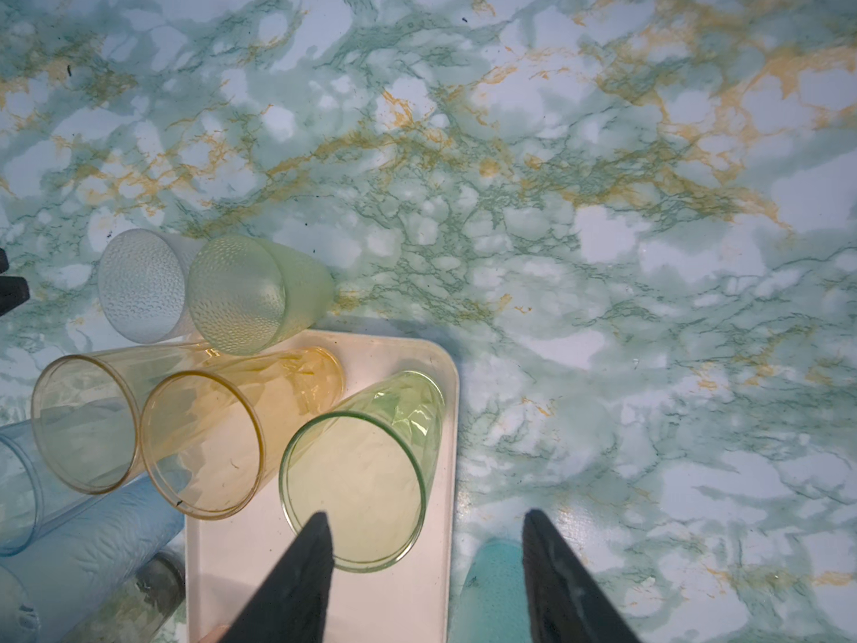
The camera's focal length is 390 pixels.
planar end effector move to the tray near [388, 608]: Left by 2.7 cm, down by 30.3 cm.
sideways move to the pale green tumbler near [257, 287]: Left by 10.6 cm.
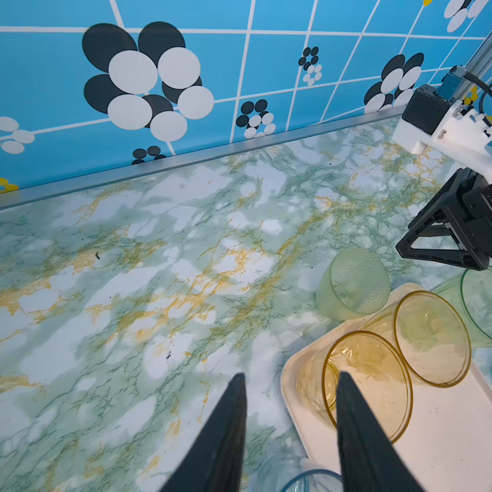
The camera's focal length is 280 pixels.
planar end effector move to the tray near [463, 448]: Right by 23.5 cm, down by 31.9 cm.
